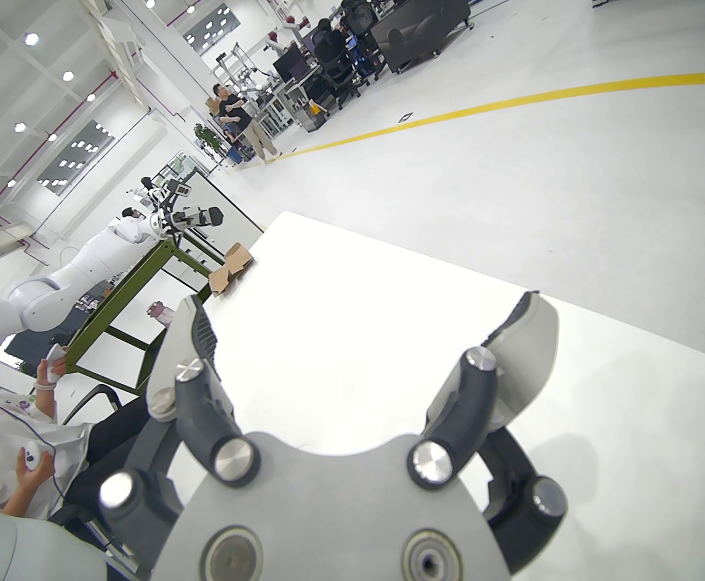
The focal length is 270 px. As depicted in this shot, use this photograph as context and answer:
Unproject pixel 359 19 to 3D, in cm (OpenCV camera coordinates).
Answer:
(10.8, -289.6, 287.1)

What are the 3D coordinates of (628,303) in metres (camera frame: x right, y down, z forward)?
(0.776, 0.090, 0.672)

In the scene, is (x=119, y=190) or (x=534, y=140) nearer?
(x=534, y=140)

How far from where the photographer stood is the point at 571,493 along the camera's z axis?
0.157 meters

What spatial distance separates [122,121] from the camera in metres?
4.807

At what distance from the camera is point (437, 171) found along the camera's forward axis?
5.258 ft

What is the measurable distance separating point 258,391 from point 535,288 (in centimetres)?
90.0

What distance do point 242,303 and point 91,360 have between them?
154.08 inches

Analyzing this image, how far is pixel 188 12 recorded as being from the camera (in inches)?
166.02

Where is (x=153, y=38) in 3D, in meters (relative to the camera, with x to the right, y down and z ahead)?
(-2.976, -3.533, 3.617)

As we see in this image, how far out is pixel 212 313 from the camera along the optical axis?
0.718 meters

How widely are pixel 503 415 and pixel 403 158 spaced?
211.1 centimetres

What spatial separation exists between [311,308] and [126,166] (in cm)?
627.5

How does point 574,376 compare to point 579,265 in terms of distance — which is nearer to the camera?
point 574,376

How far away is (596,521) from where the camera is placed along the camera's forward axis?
0.462 feet

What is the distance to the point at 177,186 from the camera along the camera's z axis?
0.737 meters

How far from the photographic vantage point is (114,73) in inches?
181.80

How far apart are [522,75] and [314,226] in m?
2.009

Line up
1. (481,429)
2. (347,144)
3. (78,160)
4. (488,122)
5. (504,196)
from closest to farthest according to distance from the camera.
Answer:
1. (481,429)
2. (504,196)
3. (488,122)
4. (347,144)
5. (78,160)

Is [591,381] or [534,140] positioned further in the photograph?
[534,140]

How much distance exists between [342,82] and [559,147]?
298.4cm

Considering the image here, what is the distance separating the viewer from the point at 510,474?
6.8 centimetres

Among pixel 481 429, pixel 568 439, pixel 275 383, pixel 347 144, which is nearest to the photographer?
pixel 481 429
